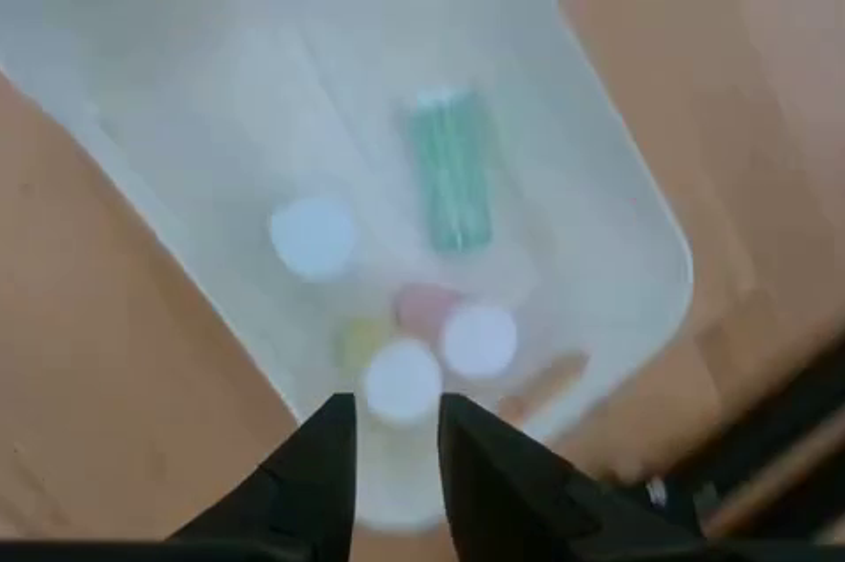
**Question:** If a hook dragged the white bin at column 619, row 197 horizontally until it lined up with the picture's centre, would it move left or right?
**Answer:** left

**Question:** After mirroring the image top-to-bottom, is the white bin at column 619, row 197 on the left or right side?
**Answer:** right

